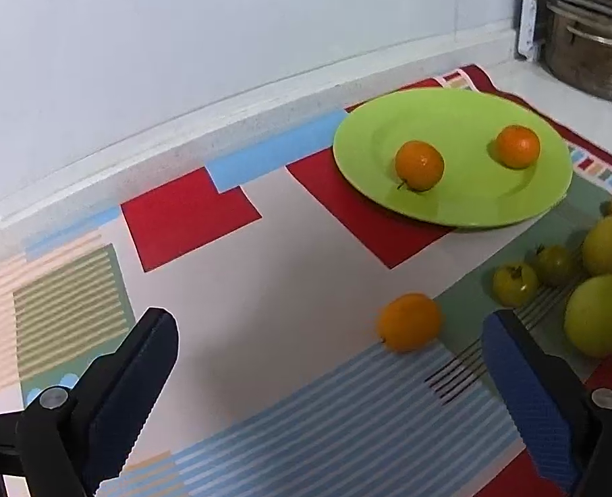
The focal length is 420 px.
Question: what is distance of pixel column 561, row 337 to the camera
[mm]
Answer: 222mm

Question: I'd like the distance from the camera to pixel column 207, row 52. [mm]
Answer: 329mm

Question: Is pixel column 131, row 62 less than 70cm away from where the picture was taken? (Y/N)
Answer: Y

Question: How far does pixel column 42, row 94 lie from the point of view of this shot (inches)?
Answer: 10.8in

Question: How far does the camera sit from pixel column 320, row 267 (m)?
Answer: 0.294m

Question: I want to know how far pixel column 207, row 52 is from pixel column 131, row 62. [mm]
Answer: 69mm

